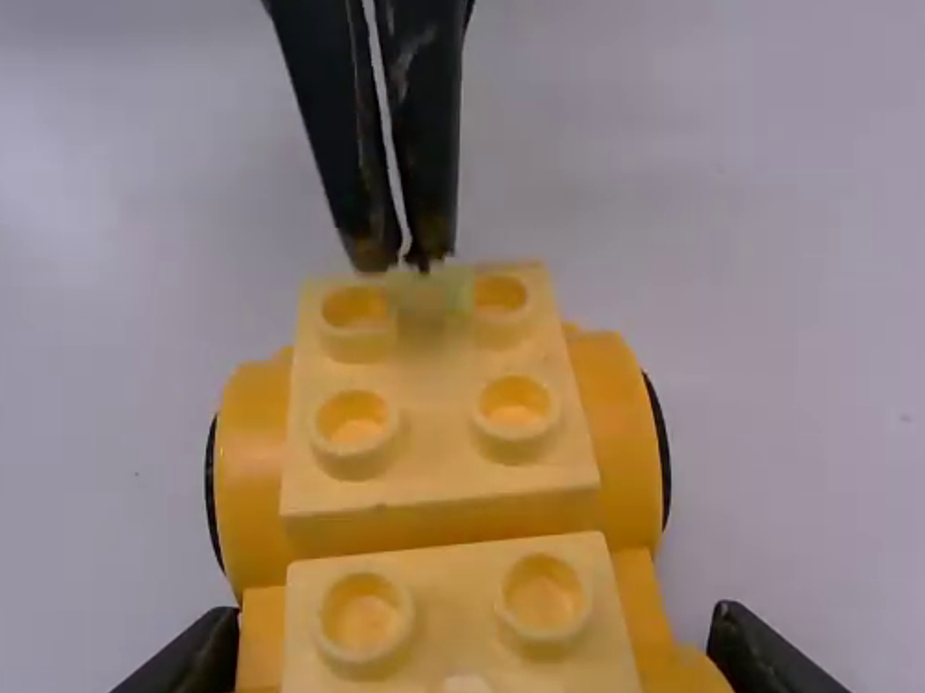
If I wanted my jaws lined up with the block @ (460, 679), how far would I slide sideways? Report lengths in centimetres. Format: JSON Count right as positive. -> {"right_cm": -0.2}
